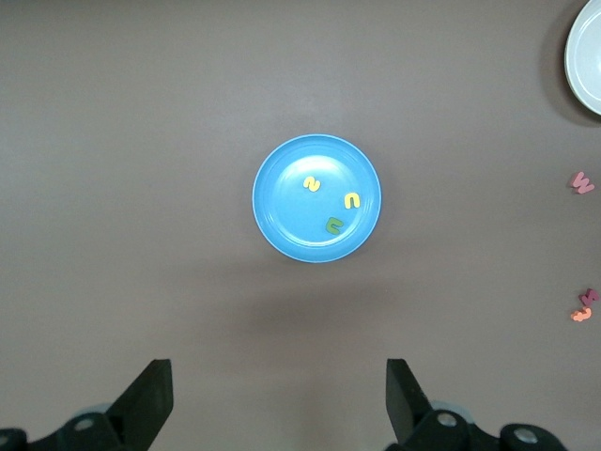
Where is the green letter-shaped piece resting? On the blue plate
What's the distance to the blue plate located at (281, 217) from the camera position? 57.8 cm.
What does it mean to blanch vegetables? Boil briefly, then cool in ice water
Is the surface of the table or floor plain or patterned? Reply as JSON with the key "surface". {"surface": "plain"}
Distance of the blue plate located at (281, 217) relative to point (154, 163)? 21.8 cm.
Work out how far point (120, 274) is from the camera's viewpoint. 60.0 cm.
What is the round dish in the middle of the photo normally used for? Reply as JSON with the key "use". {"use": "serving or holding food"}
